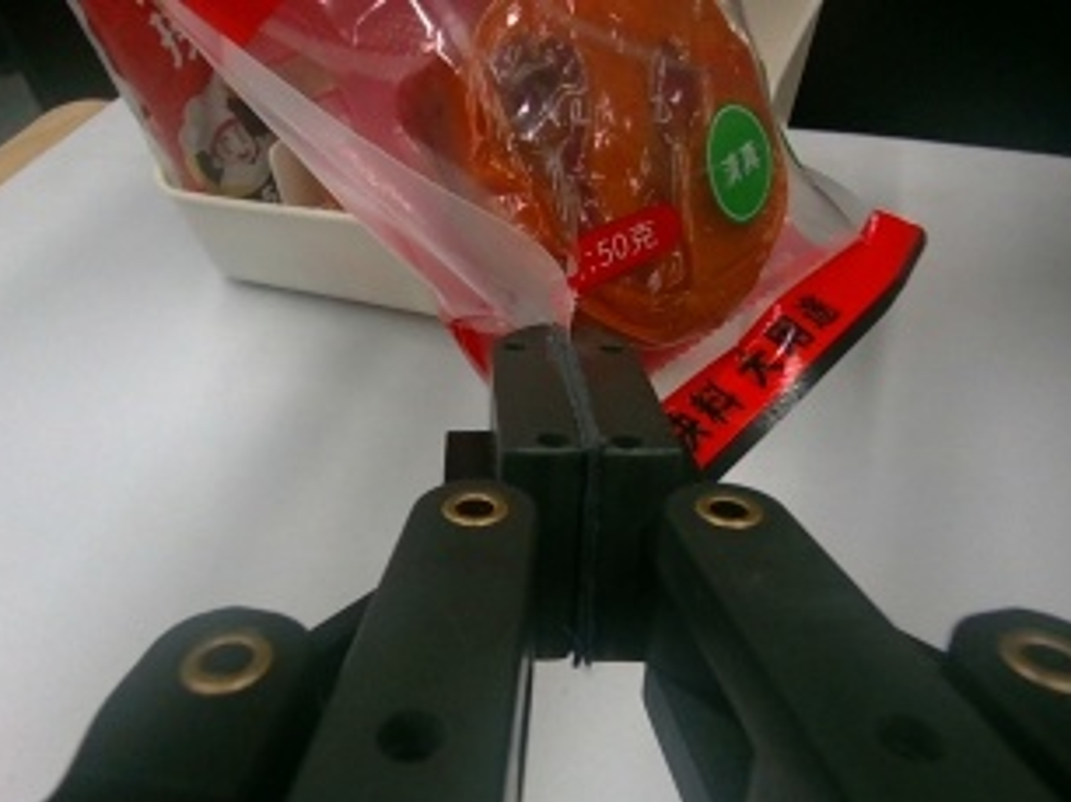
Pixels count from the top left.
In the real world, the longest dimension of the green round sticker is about 2.0cm.
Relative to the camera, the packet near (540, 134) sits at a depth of 13.1cm.
